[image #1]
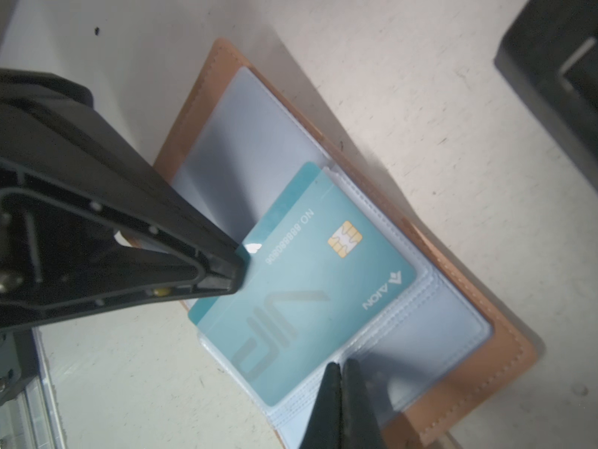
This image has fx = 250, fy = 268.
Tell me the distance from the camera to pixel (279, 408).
103 mm

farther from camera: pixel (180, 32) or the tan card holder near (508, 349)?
pixel (180, 32)

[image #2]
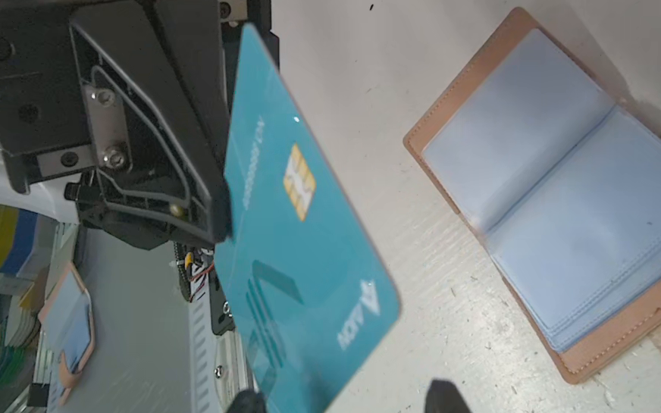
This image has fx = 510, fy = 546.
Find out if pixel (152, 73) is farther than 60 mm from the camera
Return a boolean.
true

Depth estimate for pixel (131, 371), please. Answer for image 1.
163 mm

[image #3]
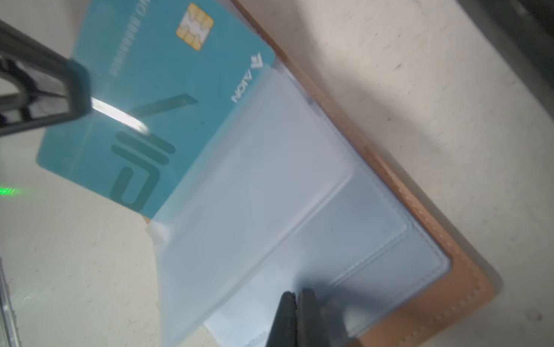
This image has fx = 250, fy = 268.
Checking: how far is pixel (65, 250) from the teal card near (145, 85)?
141 mm

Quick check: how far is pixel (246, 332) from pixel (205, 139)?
78 mm

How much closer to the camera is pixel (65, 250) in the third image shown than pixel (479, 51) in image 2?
152 mm

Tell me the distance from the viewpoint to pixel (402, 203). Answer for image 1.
92 mm

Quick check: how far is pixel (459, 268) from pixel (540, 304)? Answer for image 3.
21 mm

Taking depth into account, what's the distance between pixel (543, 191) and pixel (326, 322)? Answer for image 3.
79 mm

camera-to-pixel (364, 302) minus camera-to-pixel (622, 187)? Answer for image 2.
-172 mm

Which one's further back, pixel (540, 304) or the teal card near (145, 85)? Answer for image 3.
the teal card near (145, 85)

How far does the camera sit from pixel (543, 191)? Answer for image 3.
74 mm

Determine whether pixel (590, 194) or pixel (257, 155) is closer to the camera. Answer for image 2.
pixel (257, 155)

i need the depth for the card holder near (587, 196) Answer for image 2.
258 mm

